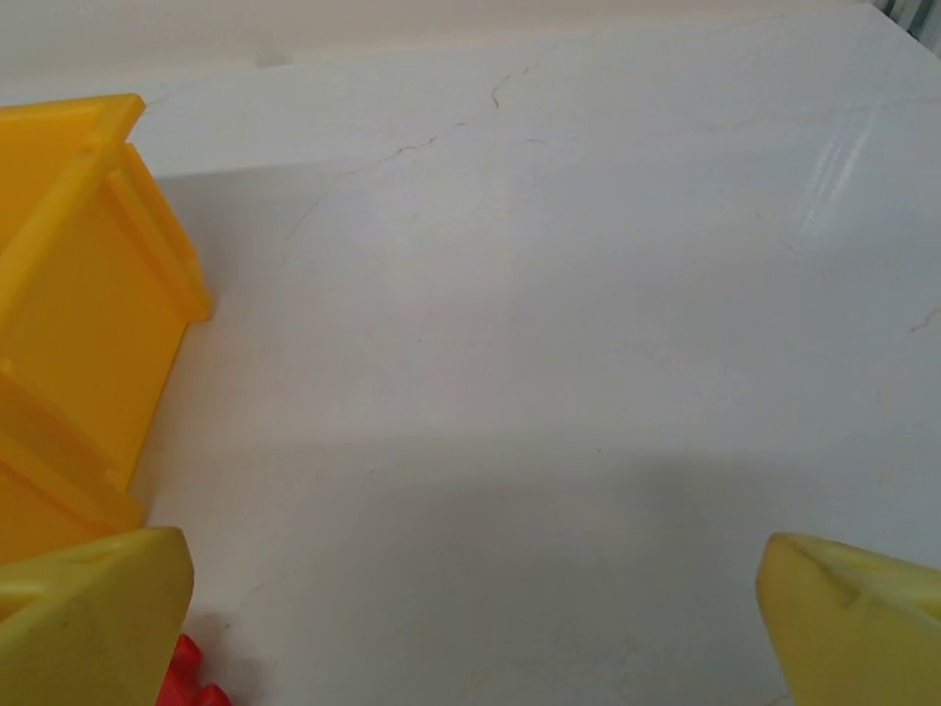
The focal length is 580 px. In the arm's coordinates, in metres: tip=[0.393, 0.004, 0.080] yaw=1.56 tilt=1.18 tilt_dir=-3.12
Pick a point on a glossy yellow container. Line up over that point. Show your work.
Glossy yellow container: at (103, 290)
Spot straight below the gripper: (495, 659)
Gap right in the picture ≈ -0.115 m
Gap up in the picture ≈ 0.091 m
Picture right, in the arm's axes = (cos(yaw), sin(yaw)) = (cos(1.56), sin(1.56)) = (0.011, 1.000)
Picture up, in the arm's axes = (-sin(yaw), cos(yaw)) = (-1.000, 0.011)
Move = gap right * picture right + gap up * picture up = -0.115 * (0.011, 1.000) + 0.091 * (-1.000, 0.011) = (-0.092, -0.114) m
New position = tip + move = (0.393, 0.004) + (-0.092, -0.114) = (0.301, -0.110) m
Distance to move = sqrt((-0.092)^2 + (-0.114)^2) = 0.146 m
Lined up before the move (within 0.02 m)? 0.146 >= 0.02, so no
